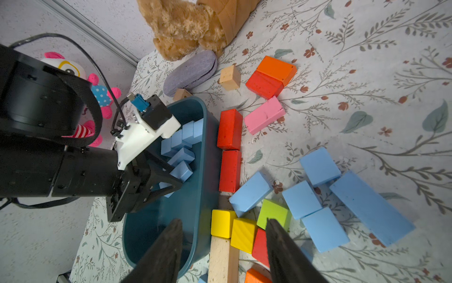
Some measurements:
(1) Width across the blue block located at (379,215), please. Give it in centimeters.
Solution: 2.9 centimeters
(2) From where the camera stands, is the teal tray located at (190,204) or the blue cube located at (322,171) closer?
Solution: The blue cube is the nearer one.
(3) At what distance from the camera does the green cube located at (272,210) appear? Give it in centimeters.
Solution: Depth: 18.5 centimeters.
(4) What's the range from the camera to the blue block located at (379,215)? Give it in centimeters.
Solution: Its depth is about 14.8 centimeters.
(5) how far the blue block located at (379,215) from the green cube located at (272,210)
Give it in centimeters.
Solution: They're about 9.7 centimeters apart.
